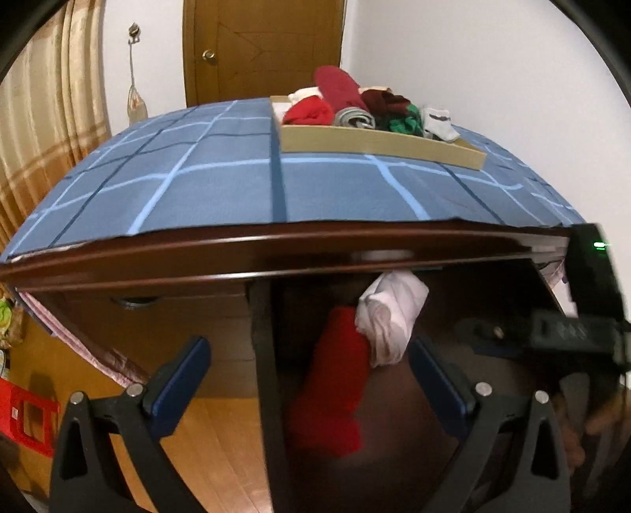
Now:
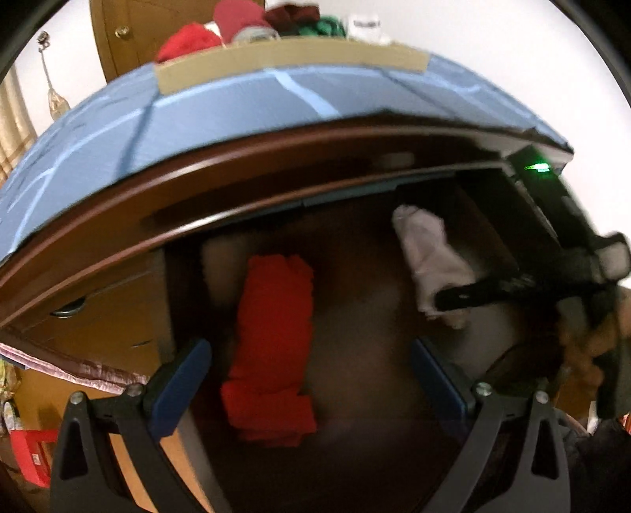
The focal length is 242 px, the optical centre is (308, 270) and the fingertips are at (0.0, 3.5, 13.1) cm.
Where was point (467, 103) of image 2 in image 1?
[511, 204]
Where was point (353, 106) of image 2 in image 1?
[436, 210]
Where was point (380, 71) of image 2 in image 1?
[449, 171]
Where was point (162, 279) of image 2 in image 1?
[267, 307]
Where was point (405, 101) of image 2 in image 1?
[468, 209]
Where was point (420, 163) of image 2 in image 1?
[471, 254]
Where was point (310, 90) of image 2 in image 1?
[404, 187]
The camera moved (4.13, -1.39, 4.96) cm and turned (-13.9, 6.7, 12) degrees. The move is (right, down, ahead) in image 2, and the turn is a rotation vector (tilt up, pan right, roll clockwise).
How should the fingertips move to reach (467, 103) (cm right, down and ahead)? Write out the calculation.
Same point in image 1: (511, 204)
Lens distortion: too large to triangulate
Depth by eye ≈ 16.1 cm
Right of the camera ≈ 16.3 cm
Down from the camera ≈ -17.1 cm
From the fingertips = (right, down, depth) - fingertips = (16.3, -17.1, 16.1) - (0.0, 3.5, 13.1) = (16.3, -20.6, 3.0) cm
Between the fingers? no
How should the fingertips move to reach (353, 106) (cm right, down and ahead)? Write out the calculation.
Same point in image 1: (436, 210)
Lens distortion: too large to triangulate
Depth by eye ≈ 11.2 cm
Right of the camera ≈ 2.5 cm
Down from the camera ≈ -9.2 cm
From the fingertips = (right, down, depth) - fingertips = (2.5, -9.2, 11.2) - (0.0, 3.5, 13.1) = (2.5, -12.7, -1.9) cm
Between the fingers? no
